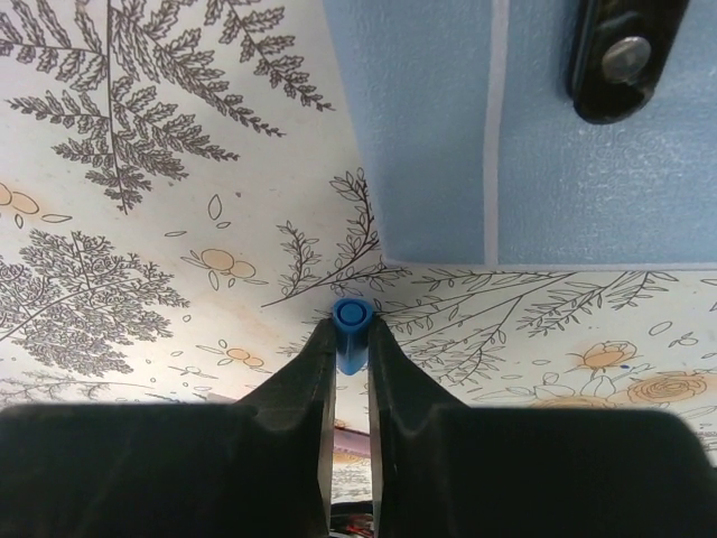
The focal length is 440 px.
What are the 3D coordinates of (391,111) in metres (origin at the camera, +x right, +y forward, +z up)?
(0.006, 0.079, 0.029)

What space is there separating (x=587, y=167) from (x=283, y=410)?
0.239 feet

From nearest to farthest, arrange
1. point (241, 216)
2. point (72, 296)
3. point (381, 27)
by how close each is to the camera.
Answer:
point (381, 27), point (241, 216), point (72, 296)

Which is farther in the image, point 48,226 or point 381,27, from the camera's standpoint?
point 48,226

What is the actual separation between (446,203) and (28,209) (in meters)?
0.112

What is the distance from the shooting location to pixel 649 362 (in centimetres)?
15.3

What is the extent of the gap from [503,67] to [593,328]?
99 millimetres

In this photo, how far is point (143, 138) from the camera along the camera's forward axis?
0.096 m

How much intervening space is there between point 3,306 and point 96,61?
0.421 ft

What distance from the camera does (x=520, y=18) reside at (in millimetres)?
66

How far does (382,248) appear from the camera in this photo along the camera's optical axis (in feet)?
0.350

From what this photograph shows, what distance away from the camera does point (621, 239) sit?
0.091m

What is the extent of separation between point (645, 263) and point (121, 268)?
0.466 feet

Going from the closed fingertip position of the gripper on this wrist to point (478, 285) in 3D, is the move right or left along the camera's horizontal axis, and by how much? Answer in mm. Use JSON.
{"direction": "right", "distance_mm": 36}

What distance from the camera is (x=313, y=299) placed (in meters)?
0.141

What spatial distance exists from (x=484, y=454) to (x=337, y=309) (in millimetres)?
110

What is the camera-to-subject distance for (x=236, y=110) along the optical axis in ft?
0.292

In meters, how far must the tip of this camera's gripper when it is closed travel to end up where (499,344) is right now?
0.050

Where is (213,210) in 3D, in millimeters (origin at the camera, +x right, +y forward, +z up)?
(-37, 112, 16)

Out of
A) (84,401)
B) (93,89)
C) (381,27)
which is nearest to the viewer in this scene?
(381,27)

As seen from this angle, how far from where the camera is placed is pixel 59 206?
0.117m

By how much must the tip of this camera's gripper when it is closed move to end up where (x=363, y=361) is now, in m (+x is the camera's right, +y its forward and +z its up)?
(0.003, 0.008, -0.012)

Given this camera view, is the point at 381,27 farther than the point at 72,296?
No

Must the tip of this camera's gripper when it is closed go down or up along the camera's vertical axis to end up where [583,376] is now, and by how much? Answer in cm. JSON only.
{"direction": "down", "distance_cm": 2.0}

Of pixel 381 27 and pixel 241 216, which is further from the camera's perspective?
pixel 241 216

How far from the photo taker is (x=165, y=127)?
0.093 m

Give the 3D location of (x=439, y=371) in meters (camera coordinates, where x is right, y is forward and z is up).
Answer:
(0.032, 0.173, -0.038)
